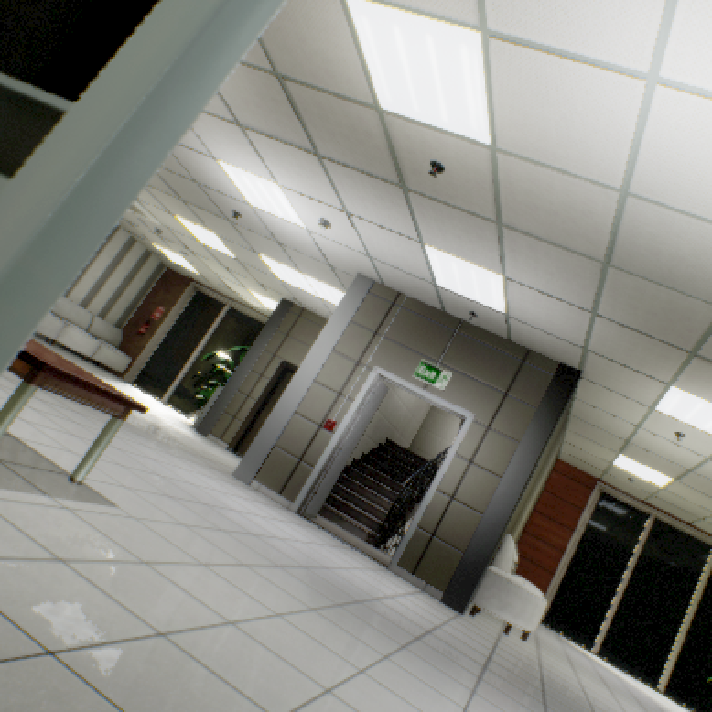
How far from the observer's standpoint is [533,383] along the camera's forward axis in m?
7.33

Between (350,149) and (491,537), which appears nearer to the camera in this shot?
(350,149)

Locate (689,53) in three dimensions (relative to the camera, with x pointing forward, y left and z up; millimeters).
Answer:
(2661, -1626, 1474)

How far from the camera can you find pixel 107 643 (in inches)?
73.0

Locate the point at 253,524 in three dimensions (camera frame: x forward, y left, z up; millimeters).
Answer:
(5215, 847, -1453)

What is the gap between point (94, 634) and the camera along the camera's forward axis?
1870mm

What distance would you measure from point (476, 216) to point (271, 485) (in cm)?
450

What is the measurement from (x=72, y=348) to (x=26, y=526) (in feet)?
45.1

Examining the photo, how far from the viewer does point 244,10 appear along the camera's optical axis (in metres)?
0.68

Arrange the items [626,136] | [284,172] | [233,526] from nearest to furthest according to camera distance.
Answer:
[626,136] < [233,526] < [284,172]

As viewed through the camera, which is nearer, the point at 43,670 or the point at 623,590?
the point at 43,670

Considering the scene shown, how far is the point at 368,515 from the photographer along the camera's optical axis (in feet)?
30.6

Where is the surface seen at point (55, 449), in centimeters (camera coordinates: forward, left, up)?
(408, 189, -60)

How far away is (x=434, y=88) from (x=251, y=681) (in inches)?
144

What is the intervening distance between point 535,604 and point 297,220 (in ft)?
19.2

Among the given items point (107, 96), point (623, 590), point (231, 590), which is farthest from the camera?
point (623, 590)

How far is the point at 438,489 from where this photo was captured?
7.21 meters

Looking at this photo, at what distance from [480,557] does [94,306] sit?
1295cm

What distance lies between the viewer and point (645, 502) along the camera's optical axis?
1193 centimetres

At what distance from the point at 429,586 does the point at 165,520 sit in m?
4.10

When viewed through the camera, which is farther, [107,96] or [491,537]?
[491,537]

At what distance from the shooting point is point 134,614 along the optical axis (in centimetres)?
216

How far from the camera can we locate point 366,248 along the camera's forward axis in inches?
295
